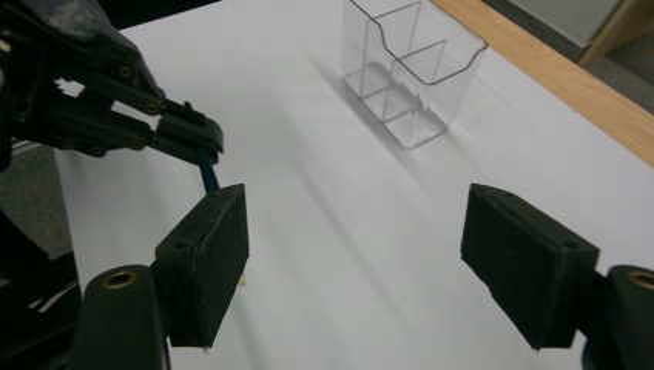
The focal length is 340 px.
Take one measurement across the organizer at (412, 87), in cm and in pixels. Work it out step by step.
Physical size ≈ 13.1 cm
Edge pixels: (344, 41), (463, 96)
Size in pixels = √((463 - 344)² + (96 - 41)²) = 131 px
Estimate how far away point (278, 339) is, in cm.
24.5
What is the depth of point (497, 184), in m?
0.31
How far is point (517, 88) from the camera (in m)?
0.38
